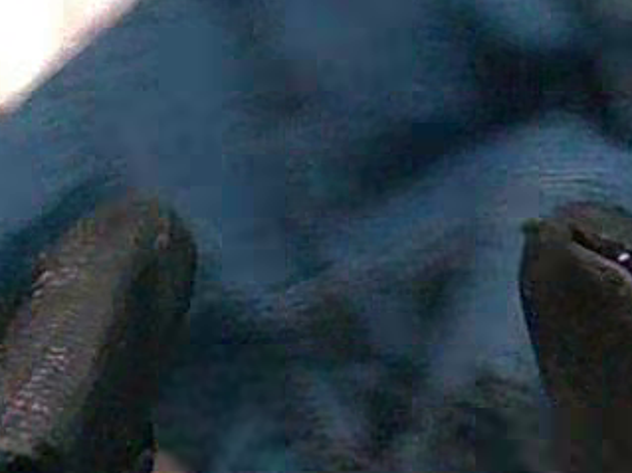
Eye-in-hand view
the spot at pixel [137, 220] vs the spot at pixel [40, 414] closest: the spot at pixel [40, 414]
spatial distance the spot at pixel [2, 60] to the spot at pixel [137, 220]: 0.61 m
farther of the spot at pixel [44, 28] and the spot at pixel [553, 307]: the spot at pixel [44, 28]
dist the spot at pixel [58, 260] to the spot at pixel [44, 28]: 0.59 m
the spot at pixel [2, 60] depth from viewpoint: 0.64 m
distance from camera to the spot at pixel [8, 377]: 0.06 m
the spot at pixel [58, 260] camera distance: 0.08 m
